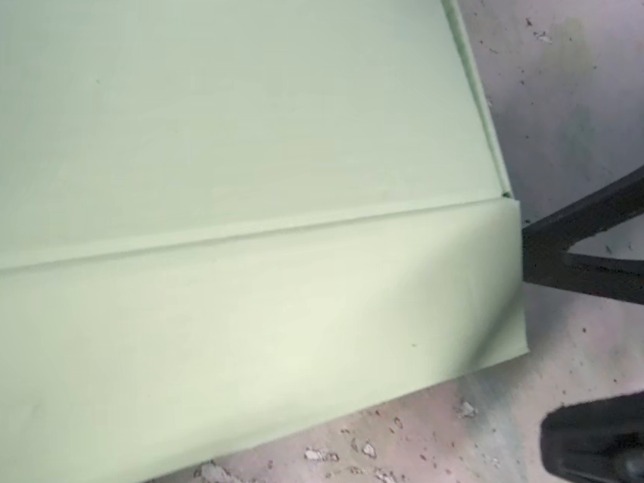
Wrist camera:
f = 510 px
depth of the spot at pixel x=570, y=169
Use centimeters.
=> 25.3 centimeters
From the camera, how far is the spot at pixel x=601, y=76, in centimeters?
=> 29.1 centimeters
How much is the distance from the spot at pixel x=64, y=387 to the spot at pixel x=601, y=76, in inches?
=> 11.6 inches
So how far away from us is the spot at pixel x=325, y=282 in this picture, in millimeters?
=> 112 millimeters
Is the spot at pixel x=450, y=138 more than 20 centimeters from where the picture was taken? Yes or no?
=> No
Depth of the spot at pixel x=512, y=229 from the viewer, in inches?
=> 5.8 inches
